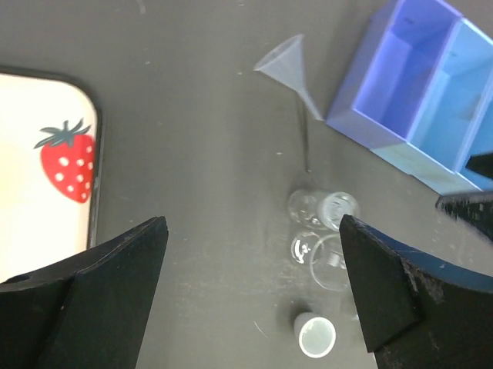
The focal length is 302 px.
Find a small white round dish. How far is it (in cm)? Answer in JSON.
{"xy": [315, 337], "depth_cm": 34.5}
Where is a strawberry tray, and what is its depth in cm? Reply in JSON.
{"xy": [46, 161], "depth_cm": 30.7}
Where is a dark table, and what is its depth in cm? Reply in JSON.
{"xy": [193, 115], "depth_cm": 34.6}
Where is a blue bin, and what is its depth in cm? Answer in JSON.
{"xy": [416, 101], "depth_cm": 34.5}
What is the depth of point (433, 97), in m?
0.421
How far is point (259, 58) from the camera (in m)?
0.365
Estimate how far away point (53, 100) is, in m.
0.307
